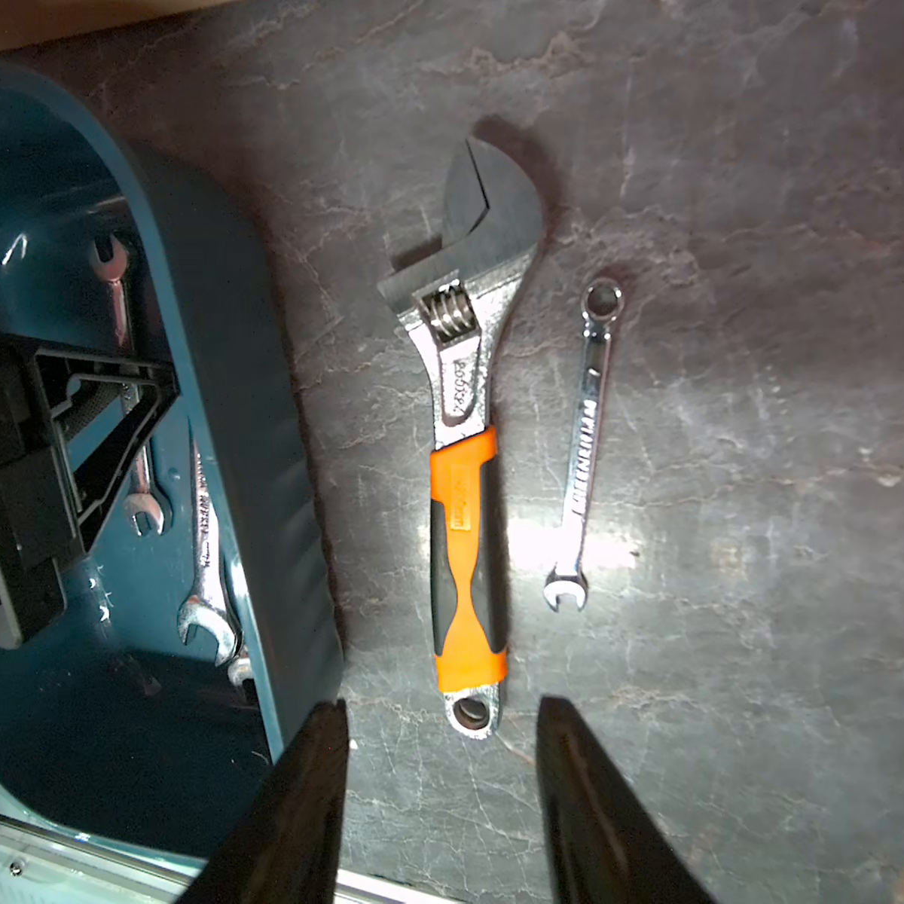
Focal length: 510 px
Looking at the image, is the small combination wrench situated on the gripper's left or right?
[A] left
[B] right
B
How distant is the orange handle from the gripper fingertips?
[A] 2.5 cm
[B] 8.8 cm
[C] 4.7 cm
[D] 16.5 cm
B
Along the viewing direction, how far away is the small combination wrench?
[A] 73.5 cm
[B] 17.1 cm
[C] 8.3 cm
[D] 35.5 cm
B
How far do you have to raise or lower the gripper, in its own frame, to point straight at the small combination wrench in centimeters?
up by 1.1 cm
